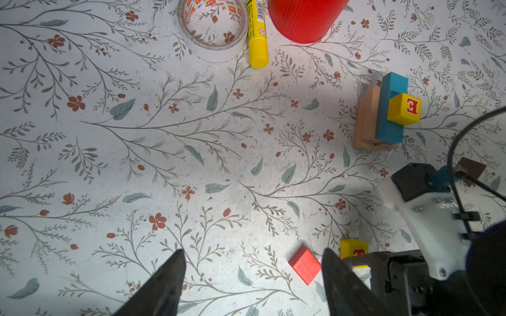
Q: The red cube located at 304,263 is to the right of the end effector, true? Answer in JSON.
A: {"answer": true}
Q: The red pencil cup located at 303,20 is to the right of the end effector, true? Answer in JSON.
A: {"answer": true}
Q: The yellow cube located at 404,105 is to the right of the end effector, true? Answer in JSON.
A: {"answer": true}
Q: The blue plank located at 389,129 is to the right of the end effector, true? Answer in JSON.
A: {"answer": true}
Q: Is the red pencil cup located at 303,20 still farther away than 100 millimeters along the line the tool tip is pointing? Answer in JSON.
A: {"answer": true}
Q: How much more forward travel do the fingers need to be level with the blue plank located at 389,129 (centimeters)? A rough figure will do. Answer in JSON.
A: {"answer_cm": 16}
